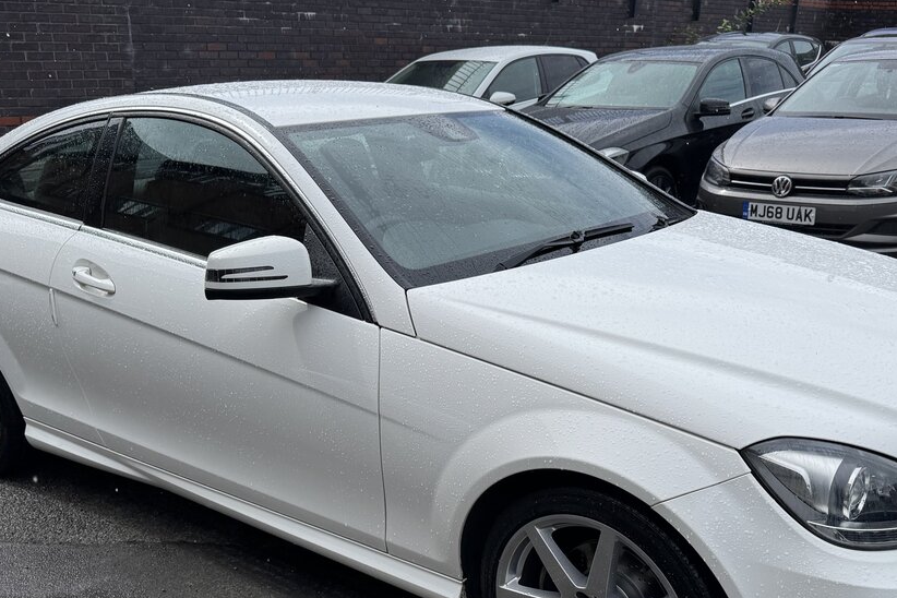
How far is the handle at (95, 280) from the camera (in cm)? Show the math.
Edges: (72, 272), (115, 289)
Actual span ≈ 13.8 cm
Apparent span = √((115 − 72)² + (289 − 272)²) = 46 px
Focal length ≈ 970 px
Depth = focal length × actual span / apparent span = 970 × 13.8 / 46 = 291.0 cm
